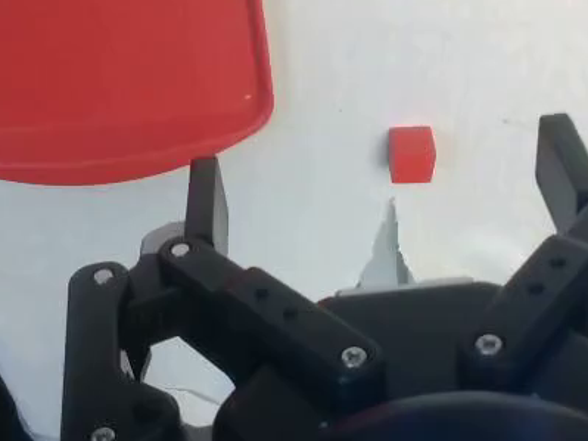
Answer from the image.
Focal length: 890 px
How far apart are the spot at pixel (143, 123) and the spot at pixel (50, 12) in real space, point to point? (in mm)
99 millimetres
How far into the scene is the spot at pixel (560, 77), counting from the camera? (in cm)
62.6 centimetres
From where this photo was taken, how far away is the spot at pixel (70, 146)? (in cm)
63.6 centimetres
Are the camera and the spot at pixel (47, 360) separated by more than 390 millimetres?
Yep
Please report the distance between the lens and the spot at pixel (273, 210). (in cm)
70.2 centimetres
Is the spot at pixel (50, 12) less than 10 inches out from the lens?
Nope
